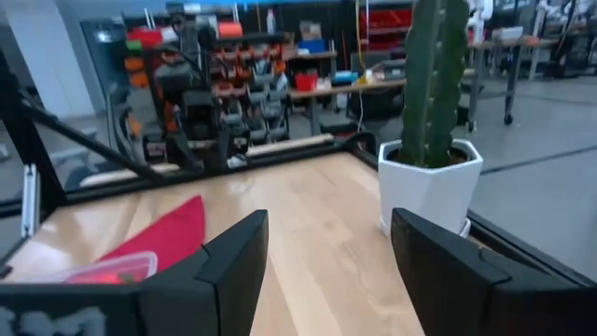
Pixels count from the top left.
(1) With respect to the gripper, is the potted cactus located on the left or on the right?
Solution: Right
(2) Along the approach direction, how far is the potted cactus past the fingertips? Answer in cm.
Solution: About 28.3 cm
